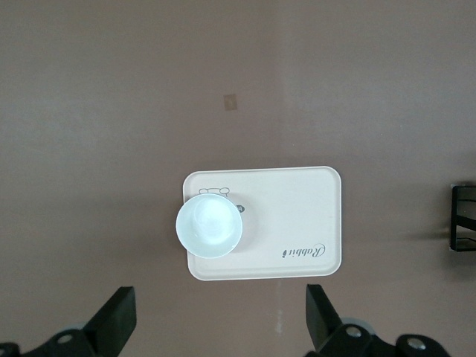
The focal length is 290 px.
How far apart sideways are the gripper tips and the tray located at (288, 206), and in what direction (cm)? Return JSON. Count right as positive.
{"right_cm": 10}
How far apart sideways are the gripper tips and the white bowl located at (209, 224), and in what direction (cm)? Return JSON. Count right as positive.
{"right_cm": -5}
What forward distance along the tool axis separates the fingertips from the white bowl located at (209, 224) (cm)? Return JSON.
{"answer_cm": 39}
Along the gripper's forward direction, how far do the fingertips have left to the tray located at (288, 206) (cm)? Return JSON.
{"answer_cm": 40}
